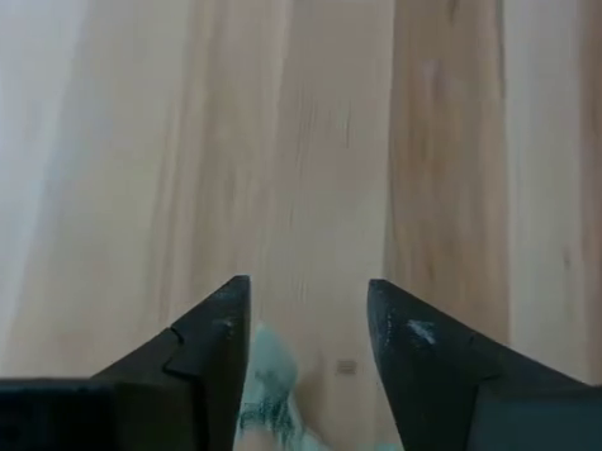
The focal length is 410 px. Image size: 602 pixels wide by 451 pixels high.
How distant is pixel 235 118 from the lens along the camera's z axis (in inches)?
6.37

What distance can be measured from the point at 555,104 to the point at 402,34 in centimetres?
6.5

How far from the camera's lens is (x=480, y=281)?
14.6 cm

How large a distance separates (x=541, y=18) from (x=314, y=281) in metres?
0.141

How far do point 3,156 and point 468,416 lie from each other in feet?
0.603

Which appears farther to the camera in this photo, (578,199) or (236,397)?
(578,199)

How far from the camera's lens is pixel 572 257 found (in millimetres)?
148

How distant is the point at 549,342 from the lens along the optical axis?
142 mm

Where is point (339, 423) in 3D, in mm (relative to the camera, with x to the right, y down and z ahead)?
(12, 66, 136)

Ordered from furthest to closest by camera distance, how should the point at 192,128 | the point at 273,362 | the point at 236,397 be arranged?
the point at 192,128 → the point at 273,362 → the point at 236,397

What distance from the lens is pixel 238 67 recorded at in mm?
167

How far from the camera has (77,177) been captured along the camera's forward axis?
6.17 inches

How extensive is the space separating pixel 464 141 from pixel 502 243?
4.1cm

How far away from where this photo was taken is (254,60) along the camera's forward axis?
0.168m

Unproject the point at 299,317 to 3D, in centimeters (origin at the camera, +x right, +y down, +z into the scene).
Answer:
(-0.1, 3.2, 14.4)

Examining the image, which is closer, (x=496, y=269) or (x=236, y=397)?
(x=236, y=397)

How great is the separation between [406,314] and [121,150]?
128 mm

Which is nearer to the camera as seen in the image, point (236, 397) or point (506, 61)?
point (236, 397)

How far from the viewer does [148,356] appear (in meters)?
0.064

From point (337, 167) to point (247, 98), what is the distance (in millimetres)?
46

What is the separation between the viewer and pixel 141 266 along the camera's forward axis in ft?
0.487

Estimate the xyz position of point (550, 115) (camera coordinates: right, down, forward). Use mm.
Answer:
(95, -42, 161)

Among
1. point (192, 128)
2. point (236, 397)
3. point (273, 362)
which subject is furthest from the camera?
point (192, 128)
